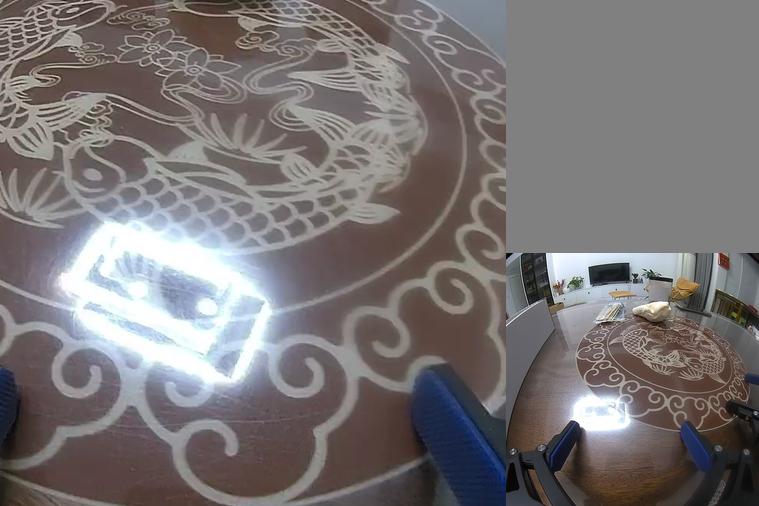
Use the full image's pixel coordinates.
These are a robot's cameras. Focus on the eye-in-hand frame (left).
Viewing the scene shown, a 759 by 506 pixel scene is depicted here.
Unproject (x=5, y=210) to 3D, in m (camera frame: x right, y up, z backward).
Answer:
(-0.075, 0.013, -0.129)

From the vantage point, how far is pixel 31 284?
0.12 metres

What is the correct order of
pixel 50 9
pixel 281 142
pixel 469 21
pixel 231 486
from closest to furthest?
pixel 231 486, pixel 281 142, pixel 50 9, pixel 469 21

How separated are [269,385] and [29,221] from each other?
0.08 m

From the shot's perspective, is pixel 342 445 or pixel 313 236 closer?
pixel 342 445

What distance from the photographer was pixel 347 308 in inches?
4.72

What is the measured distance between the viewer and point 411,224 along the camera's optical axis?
0.448 feet

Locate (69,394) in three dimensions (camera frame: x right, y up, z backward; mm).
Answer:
(-43, -34, -101)

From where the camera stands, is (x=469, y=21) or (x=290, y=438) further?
(x=469, y=21)

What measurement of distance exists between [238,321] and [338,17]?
0.17 m

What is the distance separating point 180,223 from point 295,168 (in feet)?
0.14

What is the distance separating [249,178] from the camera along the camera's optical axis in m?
0.14

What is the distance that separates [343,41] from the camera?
7.57 inches

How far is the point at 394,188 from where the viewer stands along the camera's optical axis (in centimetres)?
14.4

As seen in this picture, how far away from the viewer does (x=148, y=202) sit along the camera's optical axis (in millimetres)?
134

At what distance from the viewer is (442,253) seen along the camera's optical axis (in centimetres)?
13.2

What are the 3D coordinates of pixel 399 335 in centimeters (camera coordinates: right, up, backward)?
(3.8, -2.1, -11.6)

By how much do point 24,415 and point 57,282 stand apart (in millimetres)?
37

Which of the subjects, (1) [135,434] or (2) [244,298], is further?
(2) [244,298]

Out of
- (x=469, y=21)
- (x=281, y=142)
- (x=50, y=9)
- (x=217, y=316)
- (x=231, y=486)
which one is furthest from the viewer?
(x=469, y=21)

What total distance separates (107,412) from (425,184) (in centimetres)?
11.7

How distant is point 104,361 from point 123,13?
17.0cm

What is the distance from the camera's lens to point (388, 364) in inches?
4.39
